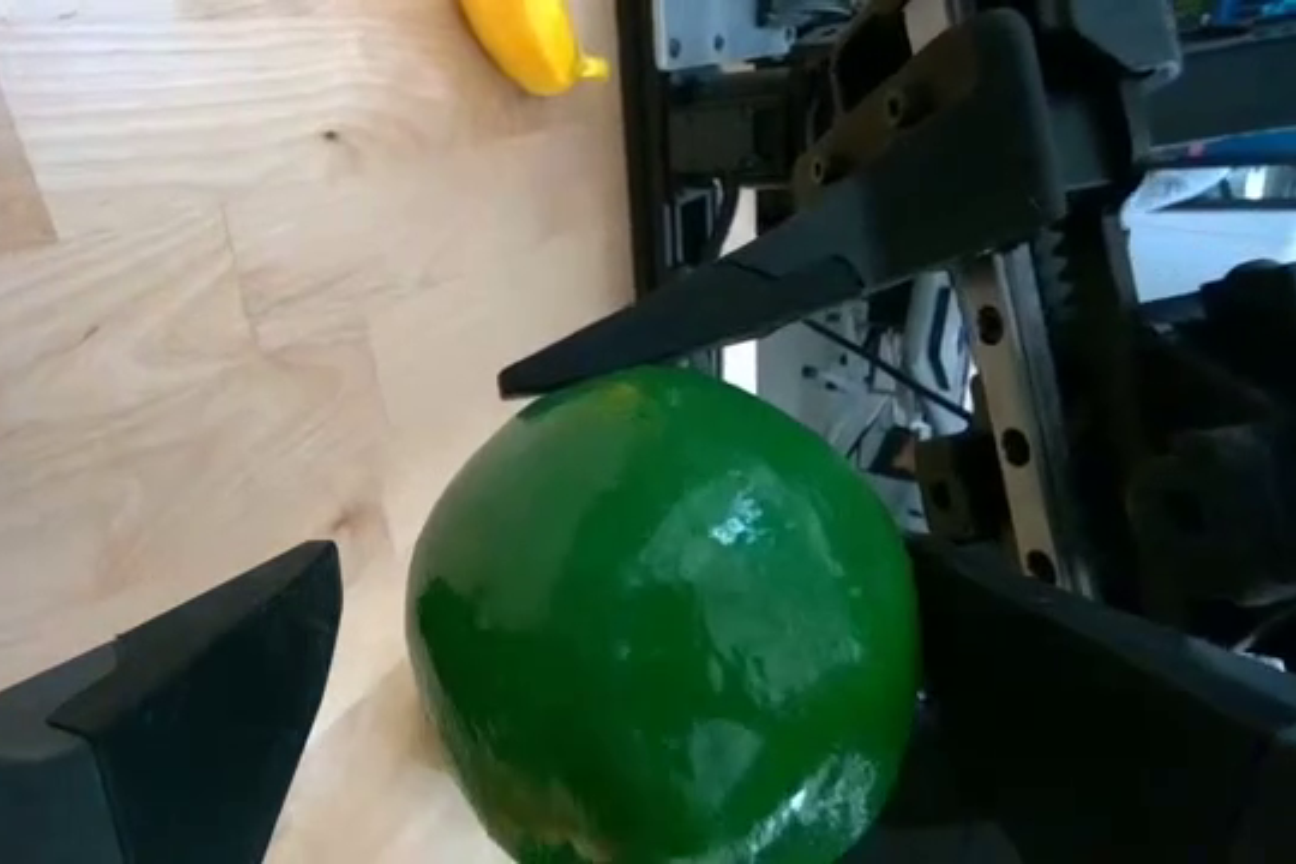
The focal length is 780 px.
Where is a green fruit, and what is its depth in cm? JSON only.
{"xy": [666, 632], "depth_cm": 7.9}
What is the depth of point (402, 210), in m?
0.277
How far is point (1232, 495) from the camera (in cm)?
10.4
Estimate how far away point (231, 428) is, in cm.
23.5
